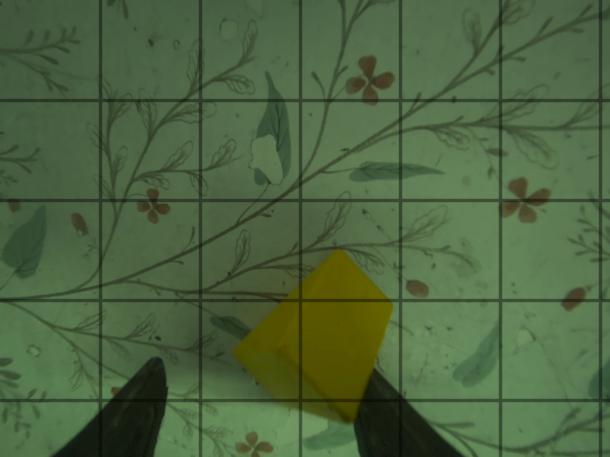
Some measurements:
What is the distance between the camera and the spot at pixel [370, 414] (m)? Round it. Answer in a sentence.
The depth is 0.08 m.
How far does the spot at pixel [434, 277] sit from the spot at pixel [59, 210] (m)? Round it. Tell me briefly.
About 0.15 m apart.
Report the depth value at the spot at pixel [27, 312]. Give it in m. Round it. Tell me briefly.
Around 0.09 m.
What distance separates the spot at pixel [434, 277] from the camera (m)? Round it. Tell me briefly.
Maybe 0.10 m.
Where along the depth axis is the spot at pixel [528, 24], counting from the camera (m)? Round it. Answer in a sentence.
That's 0.09 m.
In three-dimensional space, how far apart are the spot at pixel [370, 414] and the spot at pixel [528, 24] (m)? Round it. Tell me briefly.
approx 0.12 m
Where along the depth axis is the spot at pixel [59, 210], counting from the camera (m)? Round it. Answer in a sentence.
I'd estimate 0.09 m.
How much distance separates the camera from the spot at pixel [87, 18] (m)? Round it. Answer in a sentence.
Its depth is about 0.08 m.
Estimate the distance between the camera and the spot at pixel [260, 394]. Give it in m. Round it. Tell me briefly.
Depth: 0.10 m.
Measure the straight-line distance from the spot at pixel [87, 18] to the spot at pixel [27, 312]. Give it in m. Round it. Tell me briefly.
About 0.12 m apart.
